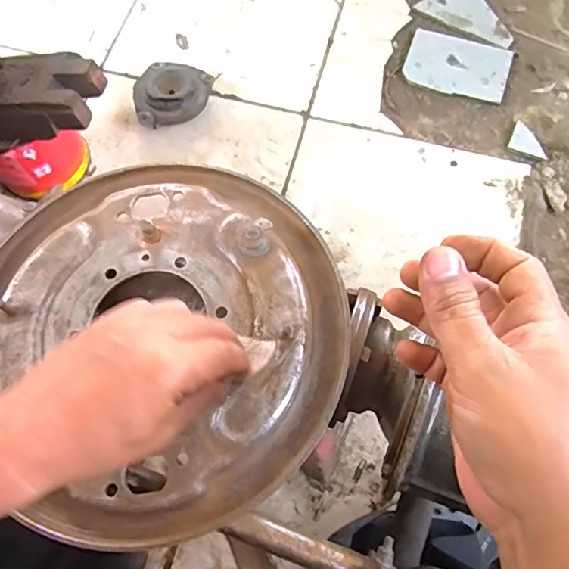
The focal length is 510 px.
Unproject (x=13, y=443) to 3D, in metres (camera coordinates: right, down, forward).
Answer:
(-0.128, 0.075, 0.239)

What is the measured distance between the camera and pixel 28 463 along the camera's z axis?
238 mm

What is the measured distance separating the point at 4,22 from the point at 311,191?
680 mm

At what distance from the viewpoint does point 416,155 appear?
882 millimetres

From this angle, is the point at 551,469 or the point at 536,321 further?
the point at 536,321

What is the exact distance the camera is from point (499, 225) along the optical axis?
0.827 meters

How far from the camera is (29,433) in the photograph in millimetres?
242

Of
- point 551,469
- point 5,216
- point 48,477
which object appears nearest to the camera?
point 551,469

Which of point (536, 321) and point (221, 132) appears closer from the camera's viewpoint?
point (536, 321)

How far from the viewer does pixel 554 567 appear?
0.188 meters

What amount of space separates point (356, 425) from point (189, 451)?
0.405 meters

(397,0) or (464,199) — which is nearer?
(464,199)

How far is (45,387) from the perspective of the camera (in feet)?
0.833

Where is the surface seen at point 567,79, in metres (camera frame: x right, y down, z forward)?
(0.523, -0.379, 0.935)

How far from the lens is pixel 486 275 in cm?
26.2

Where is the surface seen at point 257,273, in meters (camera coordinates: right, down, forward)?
(-0.021, -0.009, 0.405)

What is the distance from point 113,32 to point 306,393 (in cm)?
90.0

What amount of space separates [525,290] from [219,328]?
0.563ft

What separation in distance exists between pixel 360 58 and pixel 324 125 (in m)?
0.168

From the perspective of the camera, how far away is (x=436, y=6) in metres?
0.996

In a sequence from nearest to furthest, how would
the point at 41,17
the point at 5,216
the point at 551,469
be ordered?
the point at 551,469 → the point at 5,216 → the point at 41,17

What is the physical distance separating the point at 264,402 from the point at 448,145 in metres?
0.692

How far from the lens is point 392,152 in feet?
2.908
